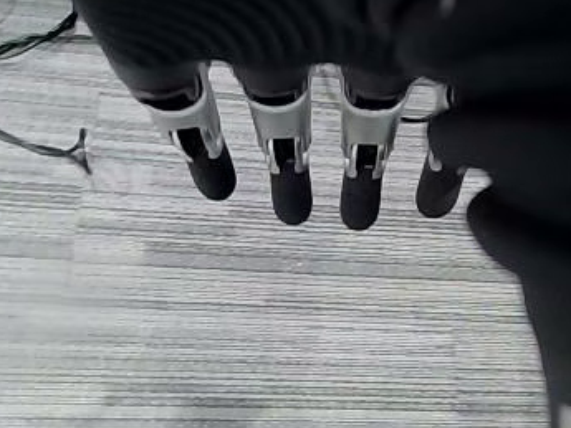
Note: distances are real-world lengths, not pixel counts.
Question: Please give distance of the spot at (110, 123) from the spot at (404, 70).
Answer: 64.0 centimetres

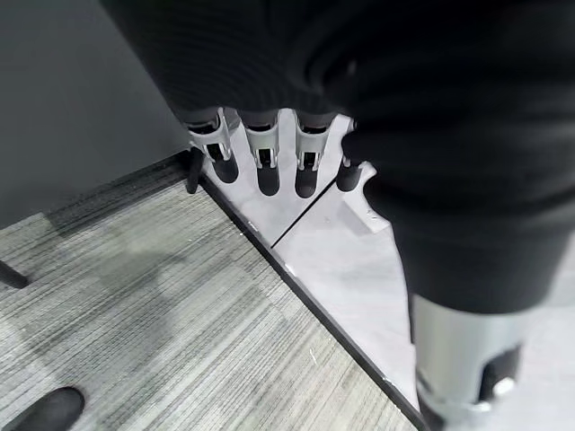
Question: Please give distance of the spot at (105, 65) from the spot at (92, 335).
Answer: 46.6 centimetres

